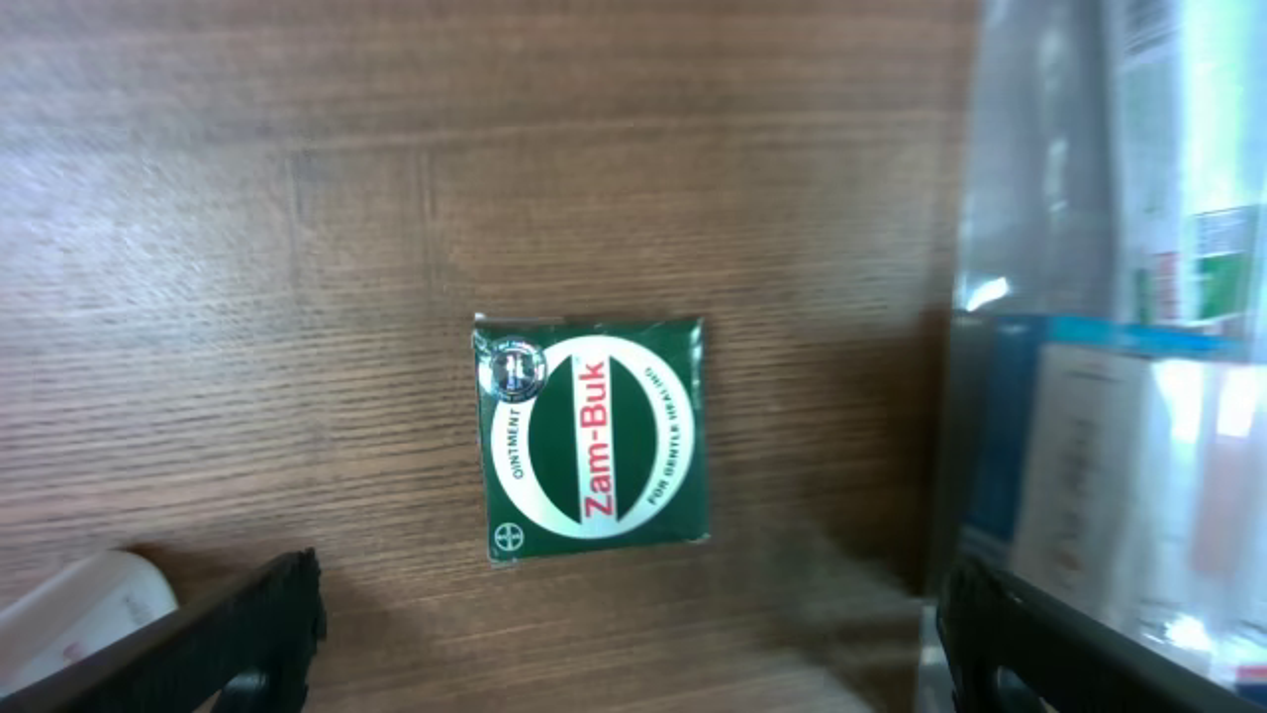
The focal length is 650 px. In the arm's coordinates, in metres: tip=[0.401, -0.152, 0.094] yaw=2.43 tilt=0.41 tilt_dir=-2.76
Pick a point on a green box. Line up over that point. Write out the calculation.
Green box: pixel (590, 393)
Spot straight below the gripper: (572, 452)
Error right in the picture ≈ 0.005 m
Error up in the picture ≈ 0.016 m
Picture right, in the arm's axes = (cos(yaw), sin(yaw)) = (cos(2.43), sin(2.43)) = (-0.757, 0.653)
Picture up, in the arm's axes = (-sin(yaw), cos(yaw)) = (-0.653, -0.757)
Move = error right × picture right + error up × picture up = 0.005 × (-0.757, 0.653) + 0.016 × (-0.653, -0.757) = (-0.014, -0.009) m
Goal = tip + move = (0.401, -0.152) + (-0.014, -0.009) = (0.387, -0.161) m
Length of the move = √((-0.014)² + (-0.009)²) = 0.017 m
Lined up to begin with (within 0.02 m)? 0.017 < 0.02, so yes
